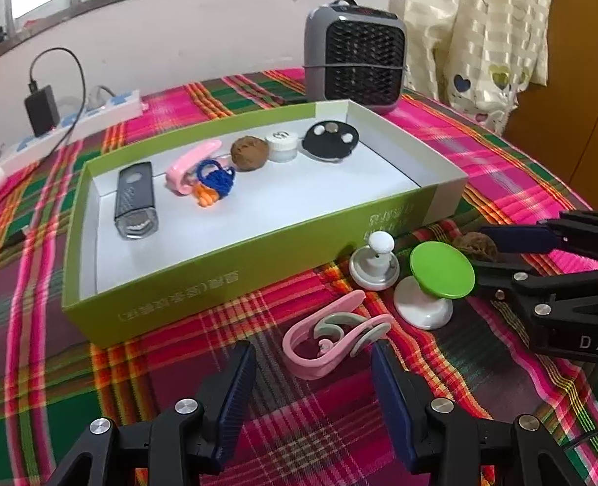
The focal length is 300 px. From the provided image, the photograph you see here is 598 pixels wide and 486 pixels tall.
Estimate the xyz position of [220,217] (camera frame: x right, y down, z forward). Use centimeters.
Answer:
(-5.0, -1.6, 18.7)

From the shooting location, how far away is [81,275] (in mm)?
126

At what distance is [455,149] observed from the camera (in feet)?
0.934

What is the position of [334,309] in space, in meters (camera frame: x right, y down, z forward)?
(0.015, 0.028, 0.127)

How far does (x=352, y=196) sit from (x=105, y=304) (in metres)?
0.165

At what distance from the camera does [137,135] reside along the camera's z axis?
0.294 m

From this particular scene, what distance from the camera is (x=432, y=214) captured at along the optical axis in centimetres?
18.2

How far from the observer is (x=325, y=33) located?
0.247 m

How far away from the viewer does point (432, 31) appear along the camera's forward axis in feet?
1.780

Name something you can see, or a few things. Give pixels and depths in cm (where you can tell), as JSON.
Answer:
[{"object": "white knob", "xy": [375, 262], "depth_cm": 14.0}, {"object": "grey fan heater", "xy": [355, 58], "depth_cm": 26.8}, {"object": "black charger", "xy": [43, 107]}, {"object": "pink clip", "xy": [193, 164], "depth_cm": 19.3}, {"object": "walnut", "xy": [248, 153], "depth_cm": 21.2}, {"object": "small white jar", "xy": [282, 144], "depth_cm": 22.6}]

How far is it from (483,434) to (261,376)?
89mm

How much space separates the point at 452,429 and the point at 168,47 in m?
0.618

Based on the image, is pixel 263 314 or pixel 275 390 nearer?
pixel 275 390

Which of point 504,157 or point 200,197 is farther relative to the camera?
point 504,157

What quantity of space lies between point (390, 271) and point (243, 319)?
75 millimetres

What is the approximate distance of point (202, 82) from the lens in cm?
45.0

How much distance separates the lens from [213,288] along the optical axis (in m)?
0.131

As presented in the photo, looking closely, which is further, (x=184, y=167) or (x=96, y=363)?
(x=184, y=167)
